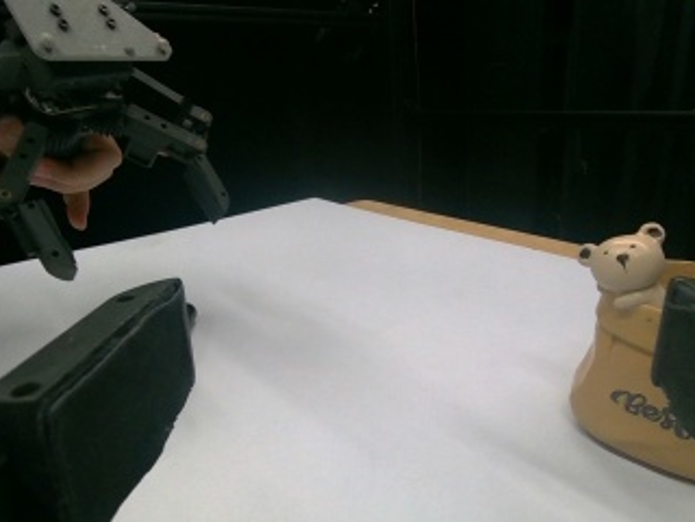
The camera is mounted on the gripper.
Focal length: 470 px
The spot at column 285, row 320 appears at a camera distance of 0.37 m.
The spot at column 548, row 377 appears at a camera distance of 0.28 m.
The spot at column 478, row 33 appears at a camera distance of 1.53 m.
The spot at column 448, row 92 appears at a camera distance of 1.61 m.
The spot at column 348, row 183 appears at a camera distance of 1.60 m.
